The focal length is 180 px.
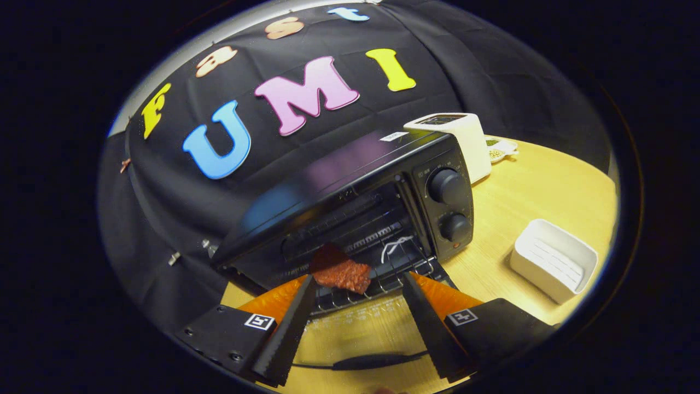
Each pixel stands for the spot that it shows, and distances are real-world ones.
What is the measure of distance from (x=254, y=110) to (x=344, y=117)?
1.221 feet

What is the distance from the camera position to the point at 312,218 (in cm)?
14.7

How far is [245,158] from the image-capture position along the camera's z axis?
1.996 feet

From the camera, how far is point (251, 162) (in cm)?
62.3

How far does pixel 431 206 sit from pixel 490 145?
44.7 centimetres

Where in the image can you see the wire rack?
(377, 287)

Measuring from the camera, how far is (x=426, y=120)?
0.372m

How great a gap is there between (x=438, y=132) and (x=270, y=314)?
8.76 inches

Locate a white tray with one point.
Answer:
(552,260)

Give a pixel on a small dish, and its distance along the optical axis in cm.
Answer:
(500, 154), 33.5 cm

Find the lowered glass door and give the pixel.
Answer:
(355, 328)

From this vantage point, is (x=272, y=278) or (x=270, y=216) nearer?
(x=270, y=216)

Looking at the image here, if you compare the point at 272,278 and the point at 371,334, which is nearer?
the point at 371,334

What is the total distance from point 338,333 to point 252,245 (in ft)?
0.630

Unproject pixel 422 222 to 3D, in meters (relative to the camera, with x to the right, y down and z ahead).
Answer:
(0.069, 0.022, 0.175)

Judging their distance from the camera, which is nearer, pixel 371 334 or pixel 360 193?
pixel 360 193

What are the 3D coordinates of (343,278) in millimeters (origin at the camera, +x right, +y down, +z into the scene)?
(-13, 92, 178)

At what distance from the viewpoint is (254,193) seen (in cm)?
67.3

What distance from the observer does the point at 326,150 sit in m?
0.675

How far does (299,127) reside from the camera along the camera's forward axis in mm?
615

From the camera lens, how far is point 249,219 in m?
0.226

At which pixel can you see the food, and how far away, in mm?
[342, 273], 184 mm

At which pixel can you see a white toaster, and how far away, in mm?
(459, 137), 269 mm
